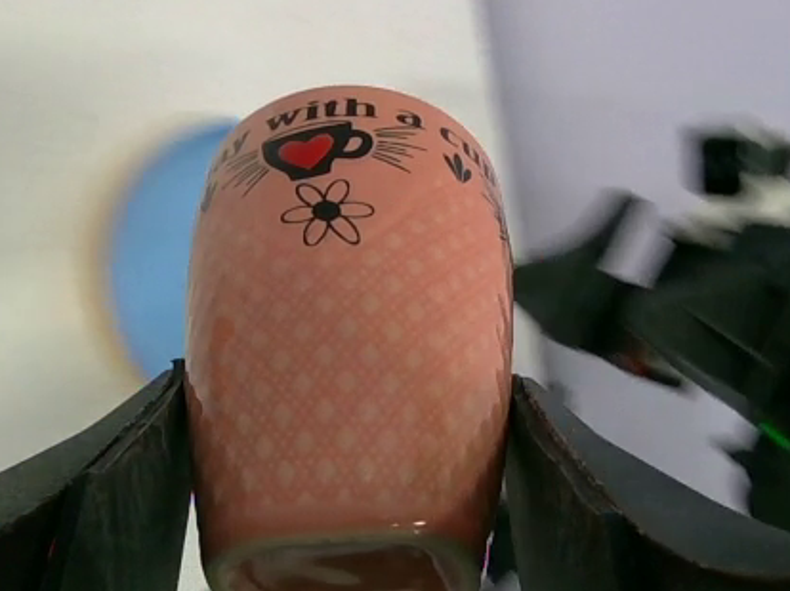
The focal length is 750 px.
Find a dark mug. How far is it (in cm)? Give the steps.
Position in the image: (304, 155)
Opposite edges: (270, 165), (368, 134)
Size in pixels = √((368 - 270)² + (165 - 134)²) = 103 px
Physical size ≈ 1.9 cm
Depth = focal length × physical size / size in pixels = 750 × 1.9 / 103 = 13.8 cm
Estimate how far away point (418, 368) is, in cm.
11.7
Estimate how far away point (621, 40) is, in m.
0.781
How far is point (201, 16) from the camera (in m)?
0.526
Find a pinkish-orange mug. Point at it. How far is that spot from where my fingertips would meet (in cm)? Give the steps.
Where the fingertips would meet: at (354, 387), depth ≈ 14.9 cm
Pinkish-orange mug: at (352, 311), depth ≈ 11.9 cm
Ahead = object depth - fingertip depth = 11.9 - 14.9 = -3.0 cm
Right of the fingertips ≈ 0.1 cm
Down from the fingertips ≈ -1.6 cm
Straight-line distance = √(ahead² + right² + down²) = √((-3.0)² + 0.1² + (-1.6)²) = 3.4 cm
